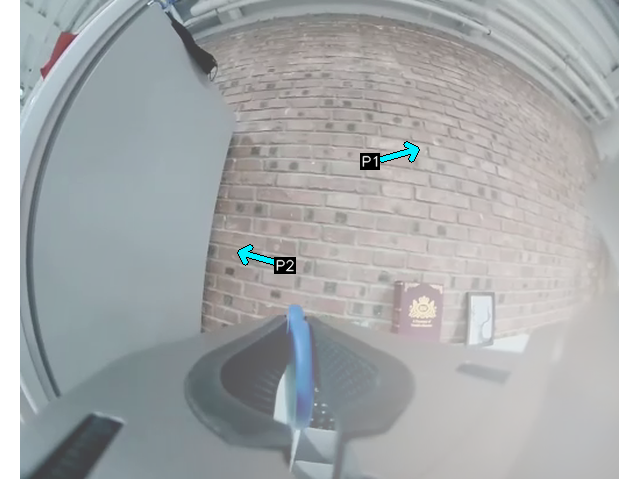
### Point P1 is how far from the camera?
23.5 inches

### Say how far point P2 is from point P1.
30.5 inches

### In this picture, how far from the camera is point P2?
23.8 inches

